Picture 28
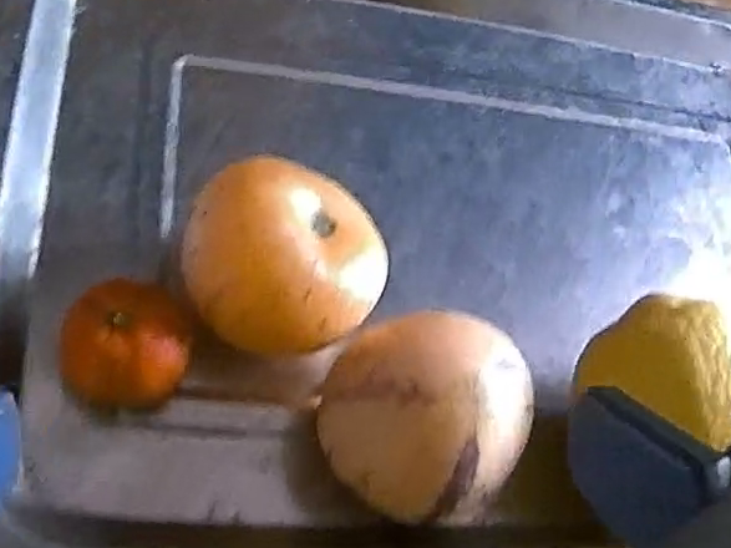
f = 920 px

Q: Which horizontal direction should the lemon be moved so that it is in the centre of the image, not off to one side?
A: Left
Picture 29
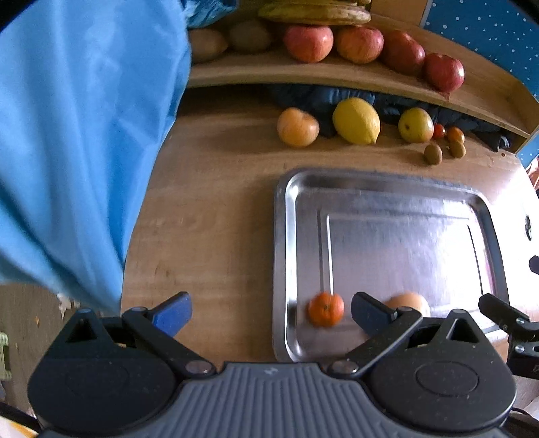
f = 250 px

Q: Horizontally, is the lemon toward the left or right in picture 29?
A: Right
